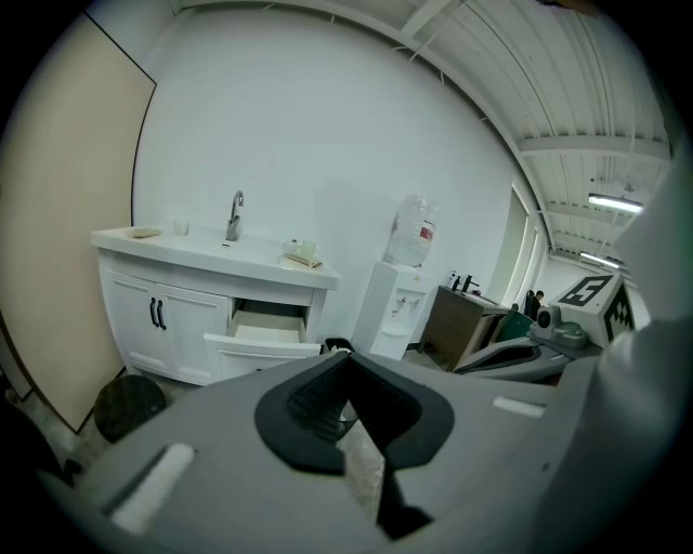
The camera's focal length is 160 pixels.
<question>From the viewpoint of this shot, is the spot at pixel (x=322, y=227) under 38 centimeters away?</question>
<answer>No</answer>
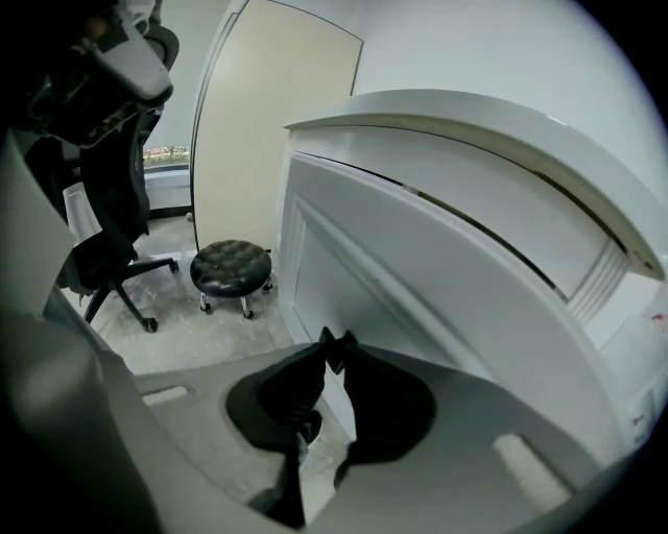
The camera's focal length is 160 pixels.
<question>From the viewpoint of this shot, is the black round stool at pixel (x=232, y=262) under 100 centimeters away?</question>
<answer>Yes</answer>
